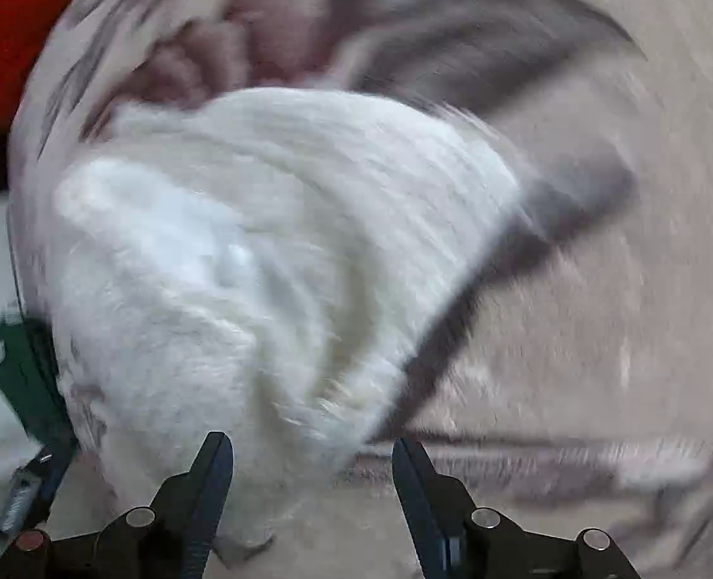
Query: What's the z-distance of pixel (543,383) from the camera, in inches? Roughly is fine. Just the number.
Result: 7
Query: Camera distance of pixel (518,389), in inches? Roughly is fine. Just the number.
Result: 7
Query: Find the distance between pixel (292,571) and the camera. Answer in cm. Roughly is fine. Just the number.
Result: 24
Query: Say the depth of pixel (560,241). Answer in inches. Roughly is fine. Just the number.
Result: 7
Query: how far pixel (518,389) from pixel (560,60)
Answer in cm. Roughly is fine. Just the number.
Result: 17
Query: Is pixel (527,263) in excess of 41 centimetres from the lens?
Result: no
